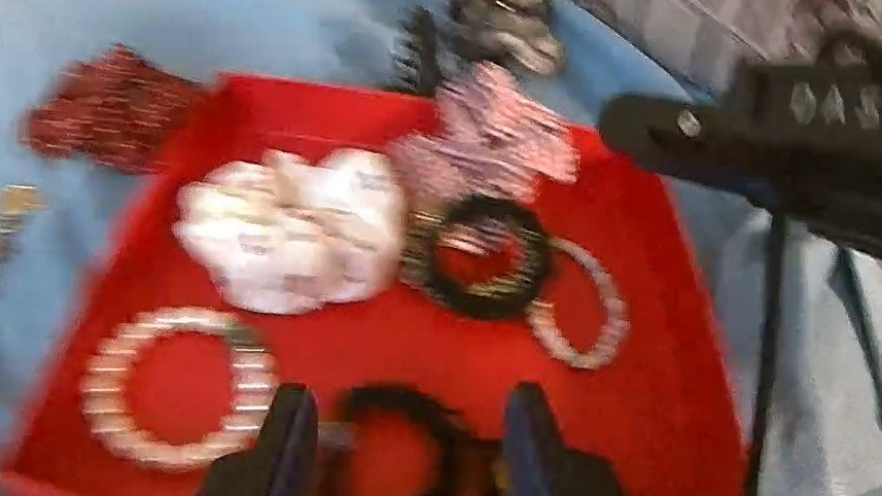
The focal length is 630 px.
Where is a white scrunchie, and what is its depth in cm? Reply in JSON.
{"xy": [294, 228], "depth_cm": 23.1}
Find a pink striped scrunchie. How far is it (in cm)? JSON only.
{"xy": [487, 137], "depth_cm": 29.6}
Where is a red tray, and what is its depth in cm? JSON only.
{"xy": [633, 364], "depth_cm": 25.4}
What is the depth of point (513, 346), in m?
0.255
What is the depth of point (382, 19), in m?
0.463
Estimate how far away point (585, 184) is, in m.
0.341
